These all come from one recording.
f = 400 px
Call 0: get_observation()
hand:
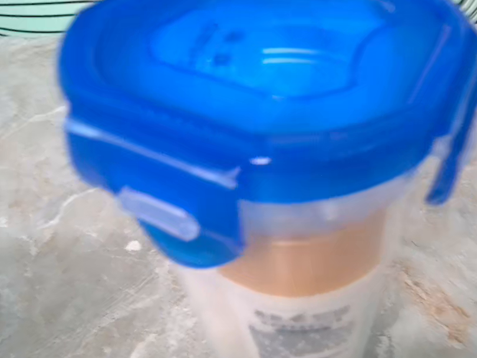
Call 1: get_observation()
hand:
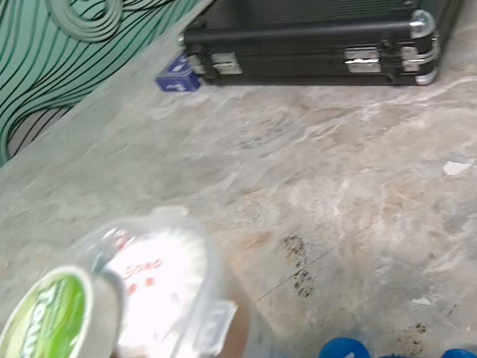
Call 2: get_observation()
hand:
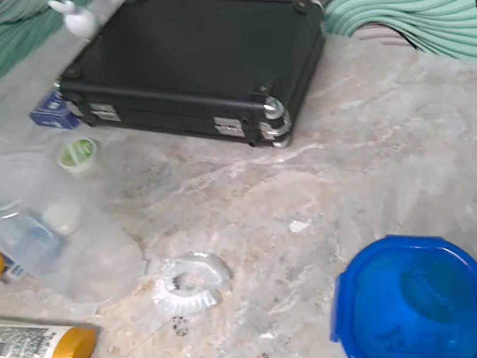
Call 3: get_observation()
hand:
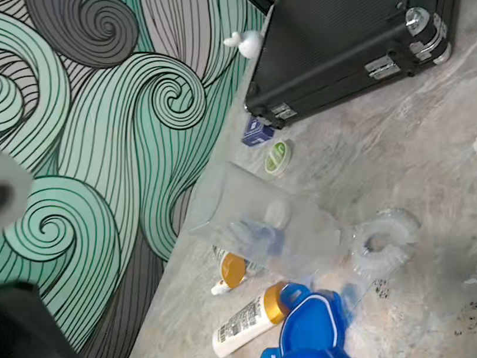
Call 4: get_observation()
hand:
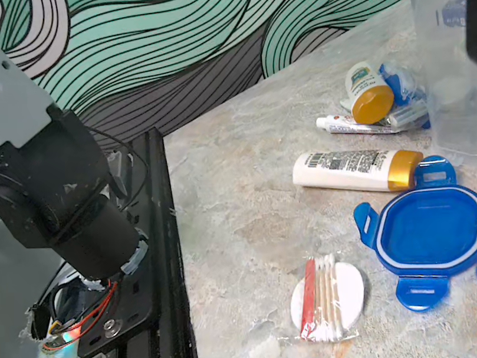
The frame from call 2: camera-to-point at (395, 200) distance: 41.1 centimetres
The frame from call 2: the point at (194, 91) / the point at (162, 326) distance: 24.9 centimetres
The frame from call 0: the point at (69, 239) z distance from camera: 25.1 centimetres
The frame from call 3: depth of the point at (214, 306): 55.7 centimetres
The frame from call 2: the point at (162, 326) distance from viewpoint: 39.4 centimetres
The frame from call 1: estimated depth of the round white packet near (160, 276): 14.0 centimetres
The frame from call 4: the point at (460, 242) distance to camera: 25.2 centimetres
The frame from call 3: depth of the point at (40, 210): 72.9 centimetres
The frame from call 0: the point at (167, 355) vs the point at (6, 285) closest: The point at (167, 355)
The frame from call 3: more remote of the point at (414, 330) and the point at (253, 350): The point at (253, 350)
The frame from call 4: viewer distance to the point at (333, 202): 35.7 centimetres
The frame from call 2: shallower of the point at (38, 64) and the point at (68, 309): The point at (68, 309)
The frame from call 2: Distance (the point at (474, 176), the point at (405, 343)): 29.5 centimetres
